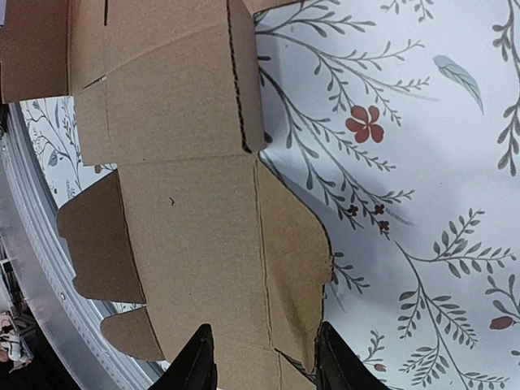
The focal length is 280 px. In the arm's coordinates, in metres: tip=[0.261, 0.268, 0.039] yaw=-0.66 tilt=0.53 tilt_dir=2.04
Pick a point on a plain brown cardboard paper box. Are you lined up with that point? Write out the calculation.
Plain brown cardboard paper box: at (192, 233)
Spot straight below the gripper: (289, 304)
Offset right in the picture ≈ -0.055 m
Offset up in the picture ≈ 0.023 m
Picture right, in the arm's axes = (cos(yaw), sin(yaw)) = (cos(-0.66), sin(-0.66)) = (0.790, -0.613)
Picture up, in the arm's axes = (-sin(yaw), cos(yaw)) = (0.613, 0.790)
Move = offset right × picture right + offset up × picture up = -0.055 × (0.790, -0.613) + 0.023 × (0.613, 0.790) = (-0.029, 0.052) m
Target = tip + move = (0.261, 0.268) + (-0.029, 0.052) = (0.232, 0.320) m
Distance to move = √((-0.029)² + 0.052²) = 0.060 m
Lined up (within 0.02 m)? 0.060 ≥ 0.02, so no
